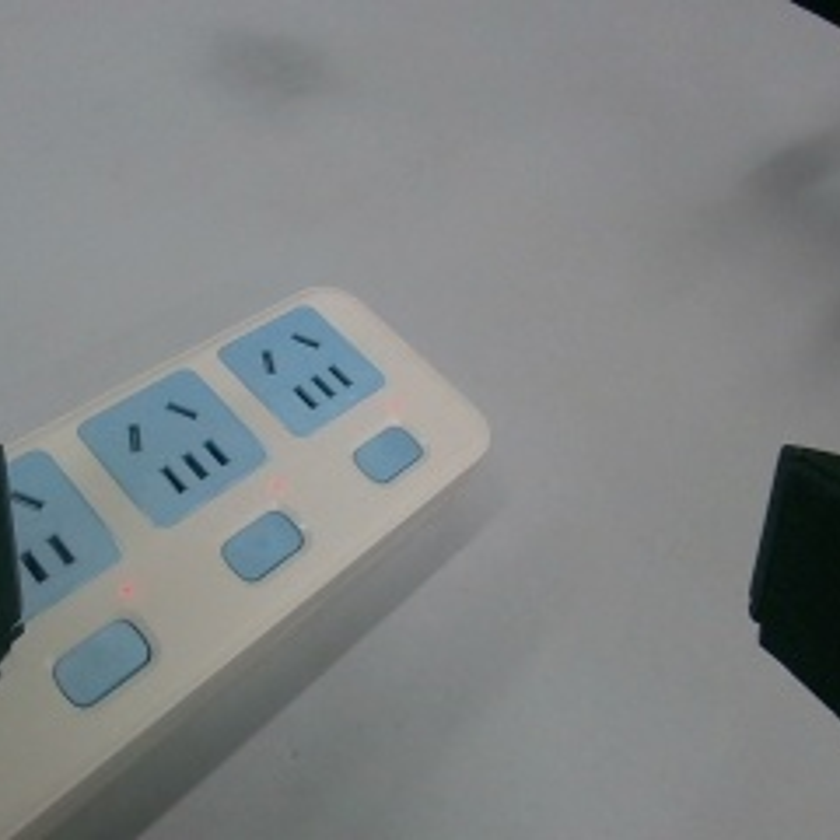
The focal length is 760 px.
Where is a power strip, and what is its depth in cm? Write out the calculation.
Location: (215, 495)
Endpoints: (34, 430), (230, 686)
Size in pixels = sqrt((230 - 34)^2 + (686 - 430)^2) = 322 px
Actual size: about 7.3 cm
Depth = focal length * actual size / size in pixels = 760 * 7.3 / 322 = 17.2 cm
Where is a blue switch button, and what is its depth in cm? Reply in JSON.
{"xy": [106, 659], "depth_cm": 15.1}
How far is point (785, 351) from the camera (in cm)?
29.4
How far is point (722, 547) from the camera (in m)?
0.235
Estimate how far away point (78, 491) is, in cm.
17.0
